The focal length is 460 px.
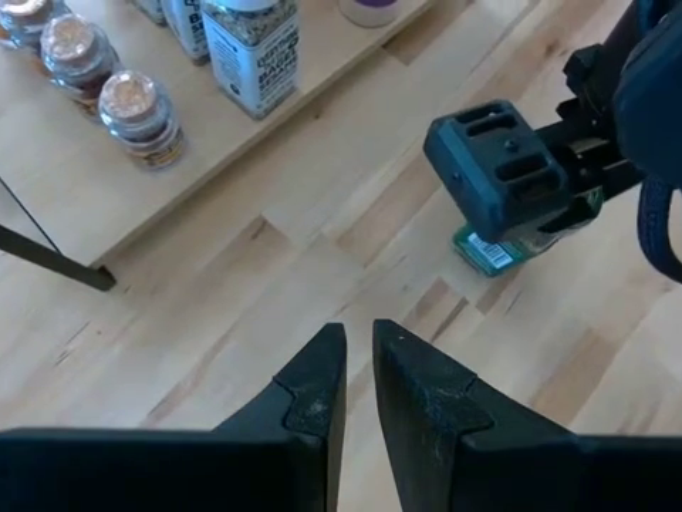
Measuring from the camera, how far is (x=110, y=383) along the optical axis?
307 mm

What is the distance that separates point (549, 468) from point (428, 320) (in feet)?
1.015

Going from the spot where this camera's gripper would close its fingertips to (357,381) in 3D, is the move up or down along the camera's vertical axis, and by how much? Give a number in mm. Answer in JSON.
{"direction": "down", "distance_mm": 69}

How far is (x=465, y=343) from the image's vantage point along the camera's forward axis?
0.342 meters

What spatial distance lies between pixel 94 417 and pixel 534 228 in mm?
296

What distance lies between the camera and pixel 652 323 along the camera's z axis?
0.362m

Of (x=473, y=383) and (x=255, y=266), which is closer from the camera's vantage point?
(x=473, y=383)

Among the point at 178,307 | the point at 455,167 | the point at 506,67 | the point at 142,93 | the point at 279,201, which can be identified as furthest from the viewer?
the point at 506,67

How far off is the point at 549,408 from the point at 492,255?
118 mm

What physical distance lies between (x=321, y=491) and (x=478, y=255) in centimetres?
29.9

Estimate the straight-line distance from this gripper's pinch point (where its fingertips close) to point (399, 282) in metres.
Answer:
0.242

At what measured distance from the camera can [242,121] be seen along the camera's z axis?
1.038 feet

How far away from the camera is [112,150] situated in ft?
0.987

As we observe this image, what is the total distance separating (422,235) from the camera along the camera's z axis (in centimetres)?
35.9

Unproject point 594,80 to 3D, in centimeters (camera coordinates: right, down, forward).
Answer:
(10.2, -7.1, 19.3)

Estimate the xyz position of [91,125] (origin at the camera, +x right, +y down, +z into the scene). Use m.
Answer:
(-0.171, -0.089, 0.303)

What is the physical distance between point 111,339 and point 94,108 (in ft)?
0.515

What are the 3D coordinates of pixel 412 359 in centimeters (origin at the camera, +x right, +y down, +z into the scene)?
(1.2, 1.8, 8.2)

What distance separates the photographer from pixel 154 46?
0.324m

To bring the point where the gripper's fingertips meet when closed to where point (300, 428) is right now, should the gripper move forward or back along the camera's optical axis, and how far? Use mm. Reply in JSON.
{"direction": "back", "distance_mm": 52}

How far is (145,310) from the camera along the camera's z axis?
1.056 feet

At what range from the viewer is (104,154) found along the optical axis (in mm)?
299

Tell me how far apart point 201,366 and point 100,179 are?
0.472 ft

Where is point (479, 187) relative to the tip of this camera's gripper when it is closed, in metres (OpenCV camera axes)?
(0.049, -0.046, 0.065)

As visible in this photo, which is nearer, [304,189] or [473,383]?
[473,383]

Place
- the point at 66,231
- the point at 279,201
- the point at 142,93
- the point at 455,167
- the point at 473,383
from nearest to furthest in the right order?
1. the point at 473,383
2. the point at 455,167
3. the point at 142,93
4. the point at 66,231
5. the point at 279,201
